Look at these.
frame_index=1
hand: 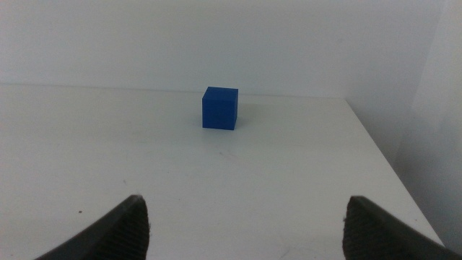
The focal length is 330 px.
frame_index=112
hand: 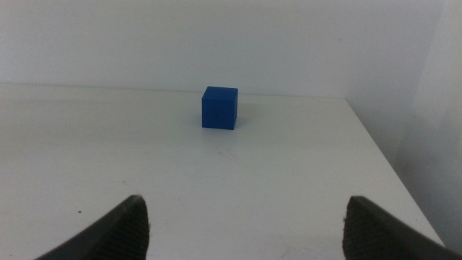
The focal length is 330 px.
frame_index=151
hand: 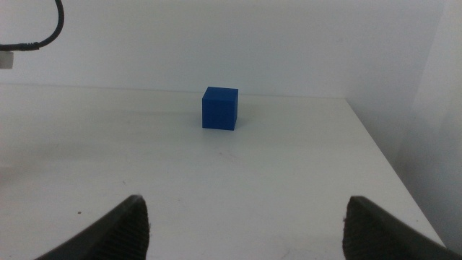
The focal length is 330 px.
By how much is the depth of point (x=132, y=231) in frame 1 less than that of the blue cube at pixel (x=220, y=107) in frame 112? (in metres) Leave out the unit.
0.389
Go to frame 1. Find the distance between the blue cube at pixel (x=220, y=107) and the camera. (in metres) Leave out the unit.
0.490
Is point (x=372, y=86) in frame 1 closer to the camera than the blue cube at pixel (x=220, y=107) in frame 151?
No.
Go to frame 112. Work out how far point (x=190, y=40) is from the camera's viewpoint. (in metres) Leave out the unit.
0.597
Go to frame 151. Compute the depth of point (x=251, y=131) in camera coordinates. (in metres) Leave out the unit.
0.511
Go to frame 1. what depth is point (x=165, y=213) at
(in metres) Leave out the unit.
0.345
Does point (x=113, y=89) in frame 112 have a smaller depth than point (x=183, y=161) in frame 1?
No.
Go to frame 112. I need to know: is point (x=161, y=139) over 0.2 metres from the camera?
Yes.
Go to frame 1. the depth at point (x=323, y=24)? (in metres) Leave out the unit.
0.579
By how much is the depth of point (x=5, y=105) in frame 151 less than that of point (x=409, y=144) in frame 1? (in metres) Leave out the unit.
0.095
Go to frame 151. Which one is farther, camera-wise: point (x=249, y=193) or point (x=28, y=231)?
point (x=249, y=193)
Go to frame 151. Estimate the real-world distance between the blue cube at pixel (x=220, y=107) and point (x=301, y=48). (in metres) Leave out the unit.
0.216
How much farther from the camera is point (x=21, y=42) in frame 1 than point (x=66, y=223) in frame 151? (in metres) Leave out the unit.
0.279
